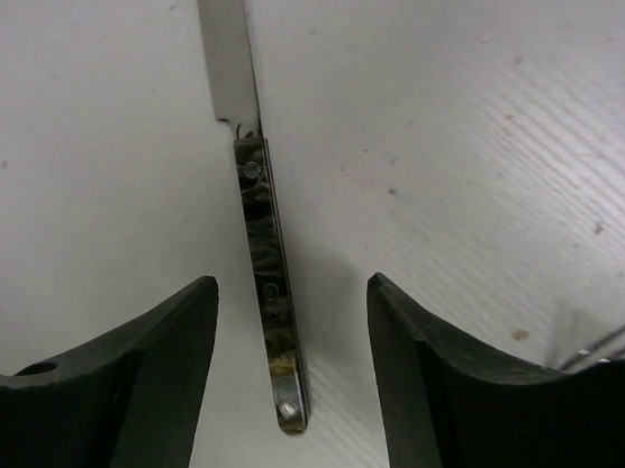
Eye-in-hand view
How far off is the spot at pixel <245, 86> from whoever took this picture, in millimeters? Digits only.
168
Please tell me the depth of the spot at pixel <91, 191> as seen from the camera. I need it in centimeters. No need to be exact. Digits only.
18
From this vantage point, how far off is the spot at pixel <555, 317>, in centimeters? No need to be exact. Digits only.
16
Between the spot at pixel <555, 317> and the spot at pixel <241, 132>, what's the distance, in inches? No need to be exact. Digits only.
5
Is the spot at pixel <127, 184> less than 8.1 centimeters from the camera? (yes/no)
no
